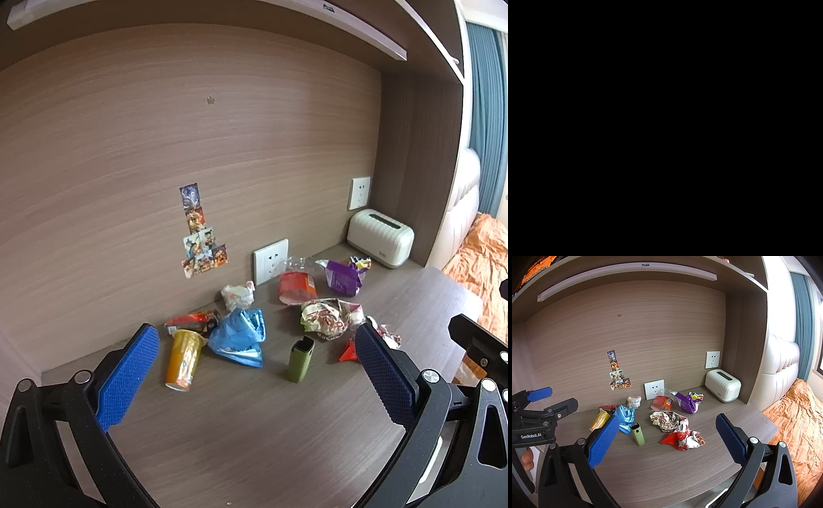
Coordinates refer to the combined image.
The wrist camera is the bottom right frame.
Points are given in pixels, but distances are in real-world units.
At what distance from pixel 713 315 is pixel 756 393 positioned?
1.733 ft

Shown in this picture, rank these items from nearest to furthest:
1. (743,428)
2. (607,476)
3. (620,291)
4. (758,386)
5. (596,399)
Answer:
(607,476)
(620,291)
(743,428)
(596,399)
(758,386)

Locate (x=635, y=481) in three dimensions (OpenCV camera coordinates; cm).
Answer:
(-8.3, 25.7, 22.6)

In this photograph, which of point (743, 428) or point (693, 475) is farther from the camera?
point (743, 428)

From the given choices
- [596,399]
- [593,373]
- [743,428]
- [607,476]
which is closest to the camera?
[607,476]

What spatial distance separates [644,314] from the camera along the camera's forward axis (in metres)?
0.362

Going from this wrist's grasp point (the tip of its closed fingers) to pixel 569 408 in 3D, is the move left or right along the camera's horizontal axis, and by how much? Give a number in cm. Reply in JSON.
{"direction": "left", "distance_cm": 12.1}

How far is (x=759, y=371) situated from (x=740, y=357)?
0.365ft

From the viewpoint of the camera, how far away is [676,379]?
21.34 inches

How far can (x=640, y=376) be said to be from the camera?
1.557 feet

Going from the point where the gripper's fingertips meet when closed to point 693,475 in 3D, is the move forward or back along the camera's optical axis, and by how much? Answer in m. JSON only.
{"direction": "forward", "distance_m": 0.110}

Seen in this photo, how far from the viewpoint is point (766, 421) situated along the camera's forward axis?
0.357 meters

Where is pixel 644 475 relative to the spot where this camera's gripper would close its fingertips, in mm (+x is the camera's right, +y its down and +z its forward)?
(-61, 210, 114)

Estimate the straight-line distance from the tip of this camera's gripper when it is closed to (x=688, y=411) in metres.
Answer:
0.334

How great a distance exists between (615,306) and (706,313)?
1.186ft

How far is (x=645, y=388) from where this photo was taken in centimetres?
49.7

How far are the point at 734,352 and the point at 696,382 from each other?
0.802 ft

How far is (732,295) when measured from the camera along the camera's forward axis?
373mm

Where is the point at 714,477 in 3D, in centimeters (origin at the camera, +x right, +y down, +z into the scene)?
(12.6, 25.2, 22.4)

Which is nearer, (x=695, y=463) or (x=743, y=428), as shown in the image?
(x=695, y=463)

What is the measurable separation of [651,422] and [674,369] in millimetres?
240

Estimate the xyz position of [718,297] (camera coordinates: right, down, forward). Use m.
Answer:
(0.233, -0.392, 0.405)

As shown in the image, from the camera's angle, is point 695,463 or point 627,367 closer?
point 695,463

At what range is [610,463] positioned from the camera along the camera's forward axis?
264 mm

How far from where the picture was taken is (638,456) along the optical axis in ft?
0.977

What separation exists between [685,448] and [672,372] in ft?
1.048

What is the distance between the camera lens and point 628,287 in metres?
0.293
